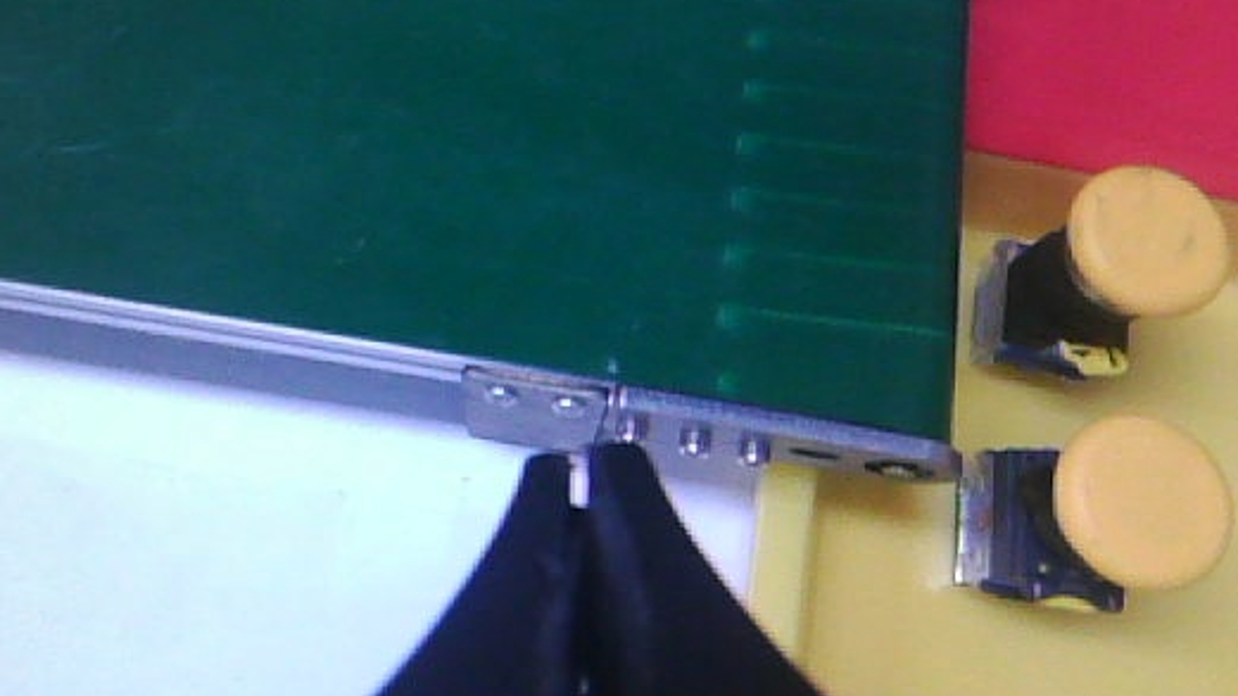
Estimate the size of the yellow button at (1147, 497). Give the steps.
Physical span ≈ 3.6 cm
Edge pixels: (1085, 560), (1198, 448)
Apparent span = √((1198 - 1085)² + (560 - 448)²) = 159 px
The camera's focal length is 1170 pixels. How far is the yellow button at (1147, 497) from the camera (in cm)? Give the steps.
Depth = focal length · physical span / apparent span = 1170 · 3.6 / 159 = 26.5 cm
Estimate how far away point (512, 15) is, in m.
0.288
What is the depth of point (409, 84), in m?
0.279
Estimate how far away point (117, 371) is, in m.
0.321
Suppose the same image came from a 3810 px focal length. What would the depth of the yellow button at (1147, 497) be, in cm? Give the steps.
Depth = focal length · physical span / apparent span = 3810 · 3.6 / 159 = 86.3 cm
